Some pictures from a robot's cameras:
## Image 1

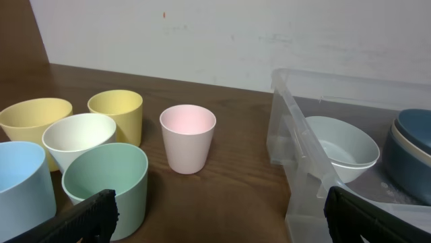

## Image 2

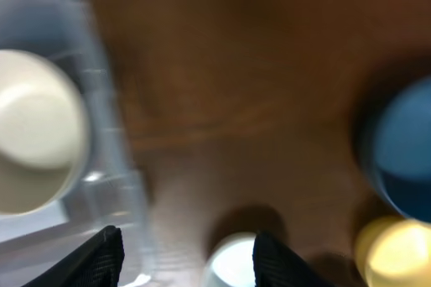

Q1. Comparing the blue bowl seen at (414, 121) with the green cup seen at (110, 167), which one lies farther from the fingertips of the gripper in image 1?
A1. blue bowl

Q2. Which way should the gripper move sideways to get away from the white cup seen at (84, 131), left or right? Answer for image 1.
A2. right

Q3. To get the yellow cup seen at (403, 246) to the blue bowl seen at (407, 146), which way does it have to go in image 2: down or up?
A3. up

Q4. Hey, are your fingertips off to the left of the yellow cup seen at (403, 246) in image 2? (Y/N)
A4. Y.

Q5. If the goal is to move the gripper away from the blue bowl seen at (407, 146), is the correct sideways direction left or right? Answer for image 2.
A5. left

